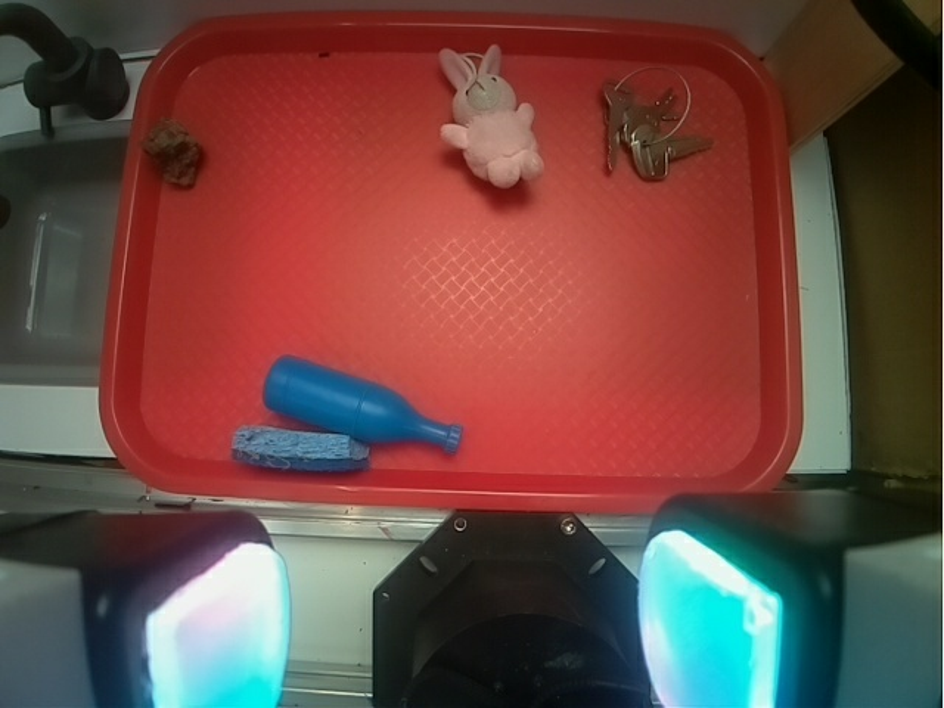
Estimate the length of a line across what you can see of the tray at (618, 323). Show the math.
Physical span ≈ 43.3 cm
Opposite edges: (114, 254), (795, 269)
Span in pixels = √((795 − 114)² + (269 − 254)²) = 681 px
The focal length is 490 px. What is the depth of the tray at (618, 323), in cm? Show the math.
Depth = focal length × physical span / span in pixels = 490 × 43.3 / 681 = 31.2 cm
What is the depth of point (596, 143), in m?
0.32
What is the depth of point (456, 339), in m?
0.31
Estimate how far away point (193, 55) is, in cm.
31.3
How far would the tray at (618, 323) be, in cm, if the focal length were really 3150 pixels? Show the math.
Depth = focal length × physical span / span in pixels = 3150 × 43.3 / 681 = 200.3 cm
